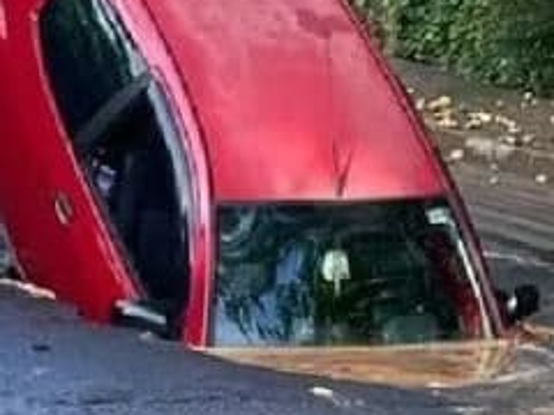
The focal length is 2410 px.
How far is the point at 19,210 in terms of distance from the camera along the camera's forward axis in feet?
32.2

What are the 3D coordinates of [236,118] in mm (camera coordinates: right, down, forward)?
(-150, -331, 8971)

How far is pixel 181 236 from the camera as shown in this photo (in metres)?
8.87

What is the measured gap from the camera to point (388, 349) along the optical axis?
8860mm

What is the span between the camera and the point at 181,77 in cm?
909

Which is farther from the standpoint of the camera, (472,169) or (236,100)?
(472,169)

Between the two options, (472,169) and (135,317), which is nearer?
(135,317)

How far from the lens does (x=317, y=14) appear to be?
9.58 meters

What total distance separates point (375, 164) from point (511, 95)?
27.4ft

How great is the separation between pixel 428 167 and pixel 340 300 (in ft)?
2.33

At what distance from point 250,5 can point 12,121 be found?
1.16 metres

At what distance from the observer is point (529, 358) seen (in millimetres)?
8935

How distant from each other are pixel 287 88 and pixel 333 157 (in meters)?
0.37

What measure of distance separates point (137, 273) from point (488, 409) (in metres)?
1.68

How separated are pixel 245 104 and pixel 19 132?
1233 millimetres

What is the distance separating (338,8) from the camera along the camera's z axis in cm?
967

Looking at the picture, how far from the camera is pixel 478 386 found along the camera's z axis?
27.5 ft

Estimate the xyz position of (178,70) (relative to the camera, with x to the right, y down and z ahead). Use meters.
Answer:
(-0.37, -0.52, 9.11)

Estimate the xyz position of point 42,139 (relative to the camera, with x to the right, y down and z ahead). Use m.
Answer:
(-0.94, -0.27, 9.61)

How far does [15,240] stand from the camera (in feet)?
32.3
